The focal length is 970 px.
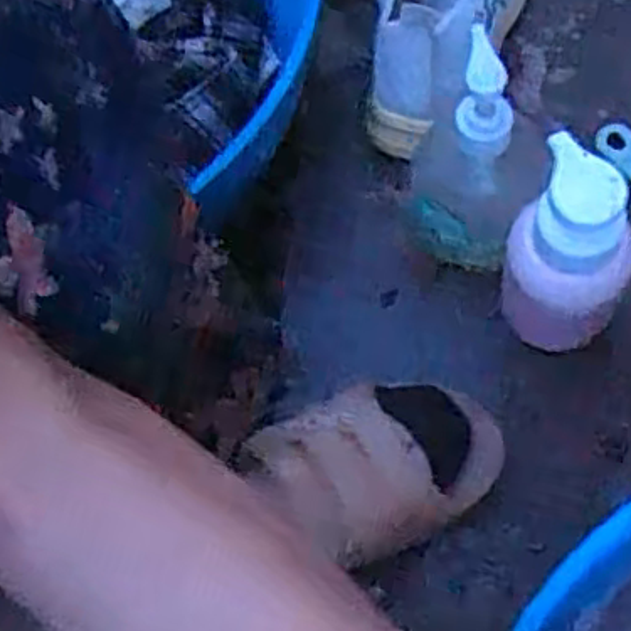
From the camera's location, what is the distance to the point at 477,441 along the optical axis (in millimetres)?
533

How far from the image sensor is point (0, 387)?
27.7 cm

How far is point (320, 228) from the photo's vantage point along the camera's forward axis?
65.9 centimetres

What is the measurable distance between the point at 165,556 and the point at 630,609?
22.9 cm

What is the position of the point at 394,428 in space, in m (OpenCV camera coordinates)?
(0.044, 0.062, 0.535)

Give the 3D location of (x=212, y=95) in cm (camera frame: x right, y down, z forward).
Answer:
(-6.0, -13.2, 57.9)

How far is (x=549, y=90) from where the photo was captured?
2.197ft

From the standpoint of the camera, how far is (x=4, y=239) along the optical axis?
11.43 inches

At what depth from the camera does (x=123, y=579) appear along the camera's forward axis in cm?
28.0

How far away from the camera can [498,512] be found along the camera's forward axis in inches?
20.51

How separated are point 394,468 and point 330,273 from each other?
169 millimetres

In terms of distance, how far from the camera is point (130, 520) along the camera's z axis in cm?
27.9

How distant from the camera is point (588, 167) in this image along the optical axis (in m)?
0.453

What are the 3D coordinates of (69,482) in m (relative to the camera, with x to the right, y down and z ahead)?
(-0.068, 0.047, 0.278)
